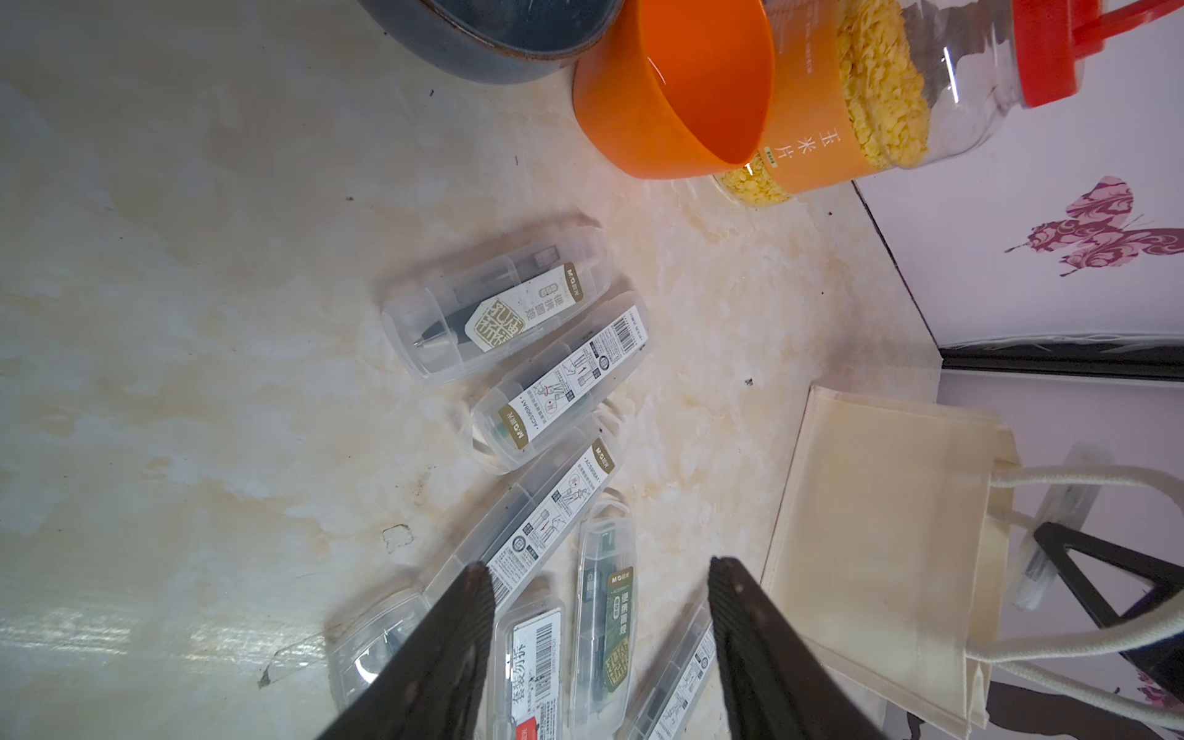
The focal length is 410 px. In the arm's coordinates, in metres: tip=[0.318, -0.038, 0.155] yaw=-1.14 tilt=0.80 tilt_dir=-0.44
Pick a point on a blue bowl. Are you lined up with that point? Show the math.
Blue bowl: at (466, 47)
Spot straight below the gripper: (421, 466)
Error right in the image: about -0.001 m
Error up in the image: about 0.160 m
Image right, in the arm's axes = (cos(yaw), sin(yaw)) = (cos(-1.14), sin(-1.14)) = (0.418, -0.909)
Image up, in the arm's axes = (-sin(yaw), cos(yaw)) = (0.909, 0.418)
Move = error right * image right + error up * image up = -0.001 * (0.418, -0.909) + 0.160 * (0.909, 0.418) = (0.145, 0.068) m
New position = tip + move = (0.318, -0.038) + (0.145, 0.068) = (0.463, 0.030) m
Distance to move = sqrt(0.145^2 + 0.068^2) = 0.160 m
Lined up (within 0.02 m)? 0.160 >= 0.02, so no
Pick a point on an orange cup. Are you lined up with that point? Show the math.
Orange cup: at (697, 73)
Spot straight below the gripper: (421, 466)
Error right in the image: about 0.168 m
Error up in the image: about 0.231 m
Image right, in the arm's axes = (cos(yaw), sin(yaw)) = (cos(-1.14), sin(-1.14)) = (0.418, -0.909)
Image up, in the arm's axes = (-sin(yaw), cos(yaw)) = (0.909, 0.418)
Move = error right * image right + error up * image up = 0.168 * (0.418, -0.909) + 0.231 * (0.909, 0.418) = (0.280, -0.056) m
New position = tip + move = (0.318, -0.038) + (0.280, -0.056) = (0.598, -0.094) m
Distance to move = sqrt(0.280^2 + (-0.056)^2) = 0.286 m
Lined up (within 0.02 m)? 0.286 >= 0.02, so no
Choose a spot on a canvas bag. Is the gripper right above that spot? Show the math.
Canvas bag: at (885, 568)
Spot straight below the gripper: (421, 466)
Error right in the image: about 0.340 m
Error up in the image: about -0.115 m
Image right, in the arm's axes = (cos(yaw), sin(yaw)) = (cos(-1.14), sin(-1.14)) = (0.418, -0.909)
Image up, in the arm's axes = (-sin(yaw), cos(yaw)) = (0.909, 0.418)
Move = error right * image right + error up * image up = 0.340 * (0.418, -0.909) + (-0.115) * (0.909, 0.418) = (0.038, -0.357) m
New position = tip + move = (0.318, -0.038) + (0.038, -0.357) = (0.356, -0.395) m
Distance to move = sqrt(0.038^2 + (-0.357)^2) = 0.359 m
Lined up (within 0.02 m)? 0.359 >= 0.02, so no
